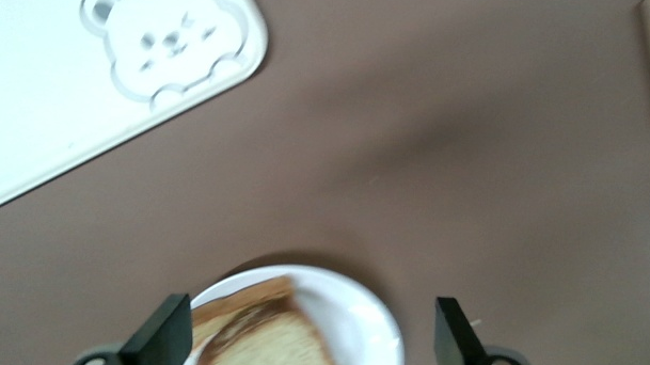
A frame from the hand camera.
Input: Compute the x-y correction (gripper frame, no approach) needed to point the gripper at the bread located at 271,362. Measure in millimetres.
Output: 49 left, then 135 down
Input: With 200 millimeters more along my pointing direction, would I still be short of the bread located at 271,362?
Output: no
